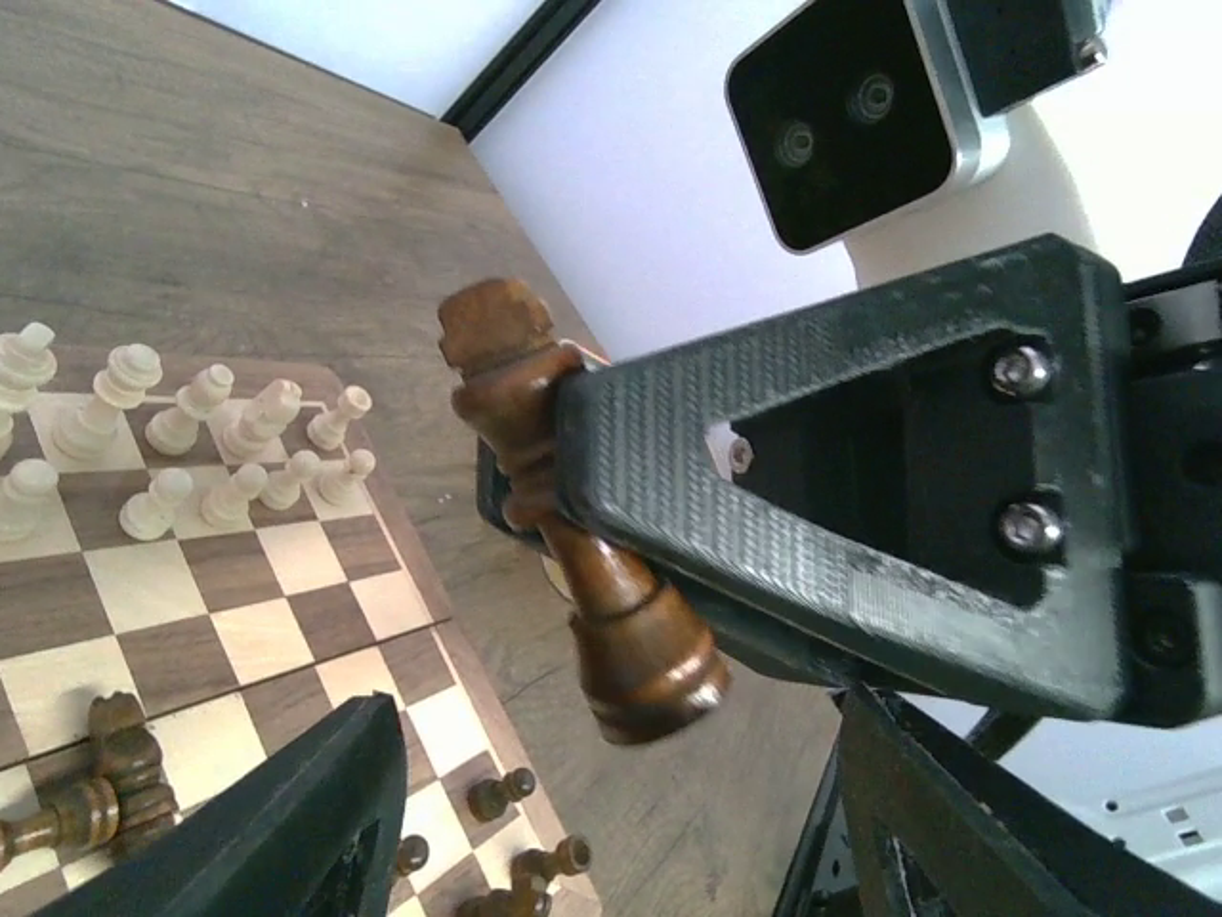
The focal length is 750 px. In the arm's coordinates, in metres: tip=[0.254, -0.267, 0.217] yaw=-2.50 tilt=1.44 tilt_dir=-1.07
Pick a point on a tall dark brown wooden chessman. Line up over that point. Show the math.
Tall dark brown wooden chessman: at (629, 648)
Going straight down, the gripper lands at: (623, 737)
Gap right in the picture ≈ -0.015 m
Gap up in the picture ≈ -0.004 m
Picture right, in the arm's axes = (cos(yaw), sin(yaw)) = (cos(-2.50), sin(-2.50)) = (-0.801, -0.598)
Picture up, in the arm's axes = (-sin(yaw), cos(yaw)) = (0.598, -0.801)
Move = gap right × picture right + gap up × picture up = -0.015 × (-0.801, -0.598) + (-0.004) × (0.598, -0.801) = (0.010, 0.012) m
Goal = tip + move = (0.254, -0.267) + (0.010, 0.012) = (0.264, -0.255) m
Length of the move = √(0.010² + 0.012²) = 0.016 m
Lined up to begin with (within 0.02 m)? 0.016 < 0.02, so yes
